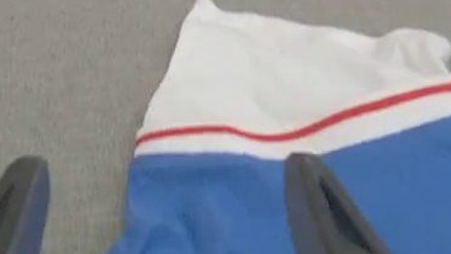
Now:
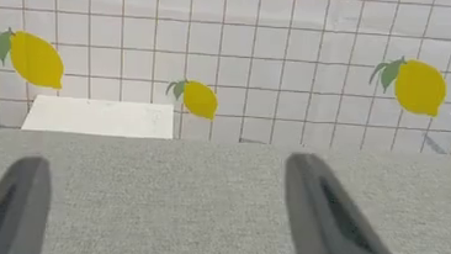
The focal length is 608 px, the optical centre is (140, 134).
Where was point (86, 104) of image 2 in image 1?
out of view
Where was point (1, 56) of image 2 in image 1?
out of view
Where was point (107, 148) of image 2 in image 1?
out of view
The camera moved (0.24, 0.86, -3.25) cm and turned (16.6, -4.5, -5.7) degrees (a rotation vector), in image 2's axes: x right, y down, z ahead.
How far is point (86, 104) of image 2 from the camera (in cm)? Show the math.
Match in image 1: out of view, so can't triangulate
Depth by eye ≈ 87.3 cm
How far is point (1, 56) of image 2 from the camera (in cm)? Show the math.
Match in image 1: out of view, so can't triangulate
Depth by eye ≈ 85.8 cm
